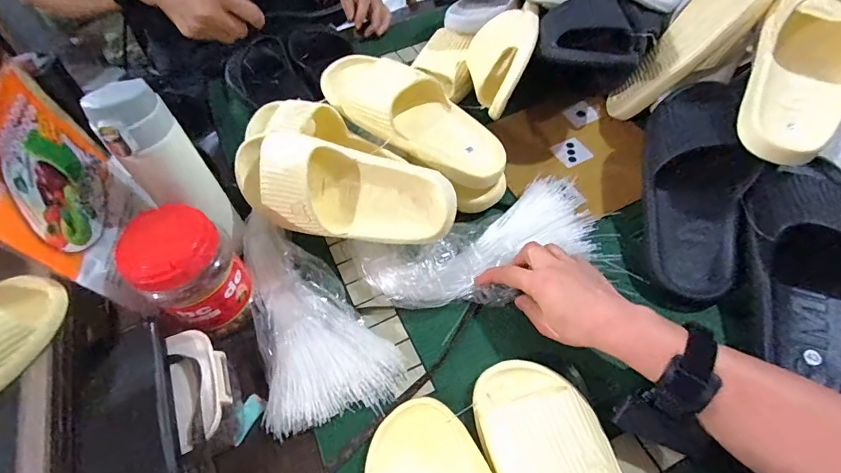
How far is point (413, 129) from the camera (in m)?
0.500
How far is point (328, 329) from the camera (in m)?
0.454
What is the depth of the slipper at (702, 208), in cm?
49.4
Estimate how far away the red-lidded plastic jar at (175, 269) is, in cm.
44.3
